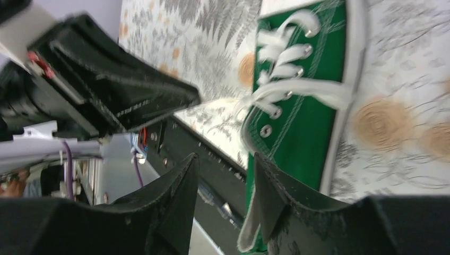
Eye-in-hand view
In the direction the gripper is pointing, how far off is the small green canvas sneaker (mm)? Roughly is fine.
86
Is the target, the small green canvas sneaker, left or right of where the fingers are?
right
